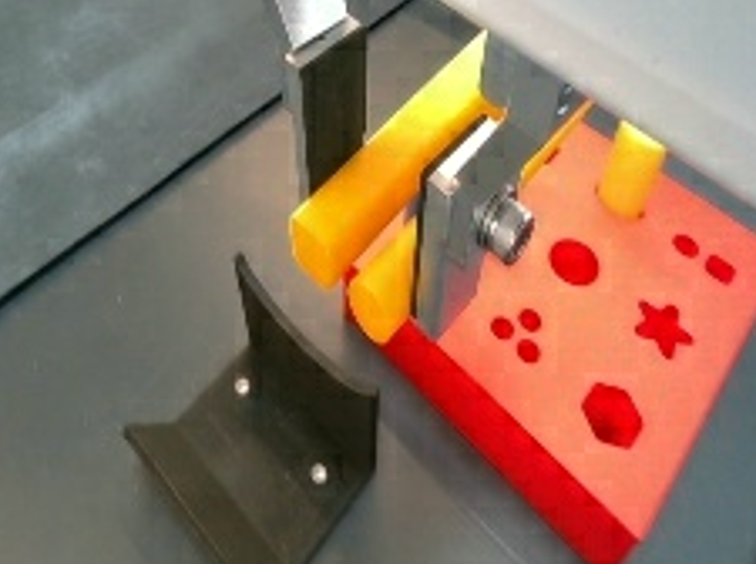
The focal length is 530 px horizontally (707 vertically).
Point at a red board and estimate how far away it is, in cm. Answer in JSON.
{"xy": [586, 370], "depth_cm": 32.9}
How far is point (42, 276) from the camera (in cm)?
42.9
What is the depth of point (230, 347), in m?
0.40
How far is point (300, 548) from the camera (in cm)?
32.1
